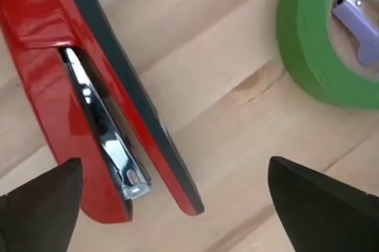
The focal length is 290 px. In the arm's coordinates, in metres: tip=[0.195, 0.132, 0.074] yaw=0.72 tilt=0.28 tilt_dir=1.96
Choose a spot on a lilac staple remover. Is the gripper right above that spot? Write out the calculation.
Lilac staple remover: at (371, 40)
Spot straight below the gripper: (163, 147)
Offset right in the image ~ 0.140 m
Offset up in the image ~ 0.064 m
Image right, in the arm's axes = (cos(yaw), sin(yaw)) = (cos(0.72), sin(0.72)) = (0.752, 0.659)
Image up, in the arm's axes = (-sin(yaw), cos(yaw)) = (-0.659, 0.752)
Move = offset right * image right + offset up * image up = 0.140 * (0.752, 0.659) + 0.064 * (-0.659, 0.752) = (0.063, 0.140) m
Target = tip + move = (0.195, 0.132) + (0.063, 0.140) = (0.258, 0.272) m
Length of the move = sqrt(0.063**2 + 0.140**2) = 0.154 m
Lined up (within 0.02 m)? 0.154 >= 0.02, so no
